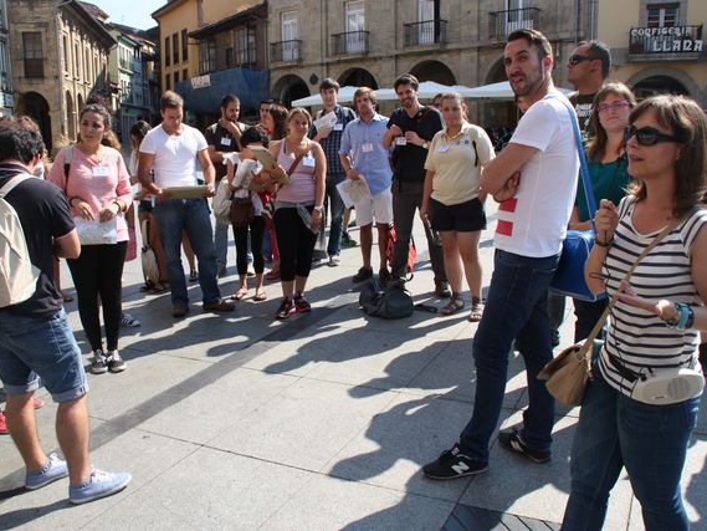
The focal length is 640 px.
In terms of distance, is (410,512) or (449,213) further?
(449,213)

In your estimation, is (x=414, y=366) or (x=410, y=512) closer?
(x=410, y=512)

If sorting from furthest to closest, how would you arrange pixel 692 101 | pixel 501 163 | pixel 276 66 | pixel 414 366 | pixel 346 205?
pixel 276 66
pixel 346 205
pixel 414 366
pixel 501 163
pixel 692 101

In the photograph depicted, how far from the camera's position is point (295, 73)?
3089cm

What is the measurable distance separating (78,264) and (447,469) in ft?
9.60

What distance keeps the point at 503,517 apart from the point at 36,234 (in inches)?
92.3

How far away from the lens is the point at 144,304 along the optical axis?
20.6ft

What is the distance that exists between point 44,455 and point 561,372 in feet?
8.03

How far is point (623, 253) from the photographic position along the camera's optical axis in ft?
6.72

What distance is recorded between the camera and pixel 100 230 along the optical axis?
4410 mm

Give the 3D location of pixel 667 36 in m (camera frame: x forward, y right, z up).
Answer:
(22.16, 10.72, 7.80)

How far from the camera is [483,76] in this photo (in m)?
25.0

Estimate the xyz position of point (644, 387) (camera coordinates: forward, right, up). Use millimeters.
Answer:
(1891, 846, -355)

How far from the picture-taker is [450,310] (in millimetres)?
5557

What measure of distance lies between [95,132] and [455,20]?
2351 centimetres

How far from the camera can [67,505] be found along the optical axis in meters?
2.90

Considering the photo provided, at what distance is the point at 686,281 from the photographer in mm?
1885

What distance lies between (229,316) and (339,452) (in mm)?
2742

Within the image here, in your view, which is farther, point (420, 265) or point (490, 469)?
point (420, 265)

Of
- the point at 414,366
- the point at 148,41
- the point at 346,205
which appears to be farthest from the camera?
the point at 148,41

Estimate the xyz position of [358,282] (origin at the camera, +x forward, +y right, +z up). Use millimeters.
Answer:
(6788, 51, -184)

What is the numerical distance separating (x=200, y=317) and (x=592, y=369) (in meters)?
4.21

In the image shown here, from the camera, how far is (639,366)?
1.97m
